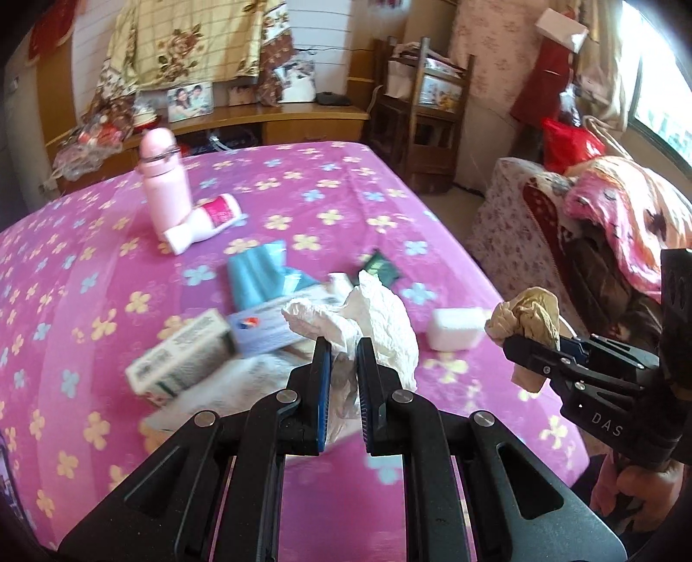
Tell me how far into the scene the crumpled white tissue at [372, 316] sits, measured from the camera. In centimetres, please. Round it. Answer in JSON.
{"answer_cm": 14}
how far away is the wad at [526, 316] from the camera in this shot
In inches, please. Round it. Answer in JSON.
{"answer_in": 6}
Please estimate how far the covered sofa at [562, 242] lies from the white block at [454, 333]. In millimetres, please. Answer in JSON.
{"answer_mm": 662}
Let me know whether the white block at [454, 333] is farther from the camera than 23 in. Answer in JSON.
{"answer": false}
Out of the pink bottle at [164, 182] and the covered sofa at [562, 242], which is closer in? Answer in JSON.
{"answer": "pink bottle"}
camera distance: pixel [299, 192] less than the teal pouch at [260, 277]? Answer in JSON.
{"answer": false}
